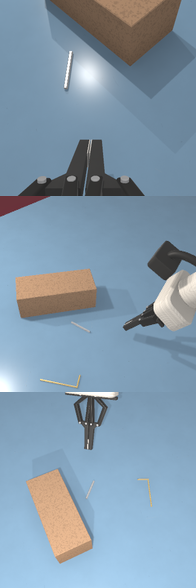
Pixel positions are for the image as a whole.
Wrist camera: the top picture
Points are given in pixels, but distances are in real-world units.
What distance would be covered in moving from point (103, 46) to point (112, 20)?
0.184ft

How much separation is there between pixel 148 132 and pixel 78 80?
94mm

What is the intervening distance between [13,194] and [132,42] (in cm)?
17.7

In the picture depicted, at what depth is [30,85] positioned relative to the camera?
0.23m

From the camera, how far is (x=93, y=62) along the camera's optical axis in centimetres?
23.0

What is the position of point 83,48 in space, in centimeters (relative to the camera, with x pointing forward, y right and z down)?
(24.1, -1.7, -6.0)

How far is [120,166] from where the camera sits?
0.18m

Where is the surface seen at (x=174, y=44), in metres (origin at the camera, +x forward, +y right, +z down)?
(0.226, 0.089, -0.062)

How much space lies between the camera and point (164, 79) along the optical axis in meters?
0.21

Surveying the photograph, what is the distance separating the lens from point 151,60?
0.727 ft

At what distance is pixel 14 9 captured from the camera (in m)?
0.28

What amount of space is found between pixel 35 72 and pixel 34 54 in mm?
27

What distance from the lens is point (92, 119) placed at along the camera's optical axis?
20.2 cm

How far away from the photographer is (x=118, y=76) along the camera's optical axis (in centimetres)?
21.8

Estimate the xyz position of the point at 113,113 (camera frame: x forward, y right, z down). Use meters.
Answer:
(0.202, 0.015, 0.015)

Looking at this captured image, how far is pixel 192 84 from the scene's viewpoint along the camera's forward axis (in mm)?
203

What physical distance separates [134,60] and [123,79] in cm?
2.5
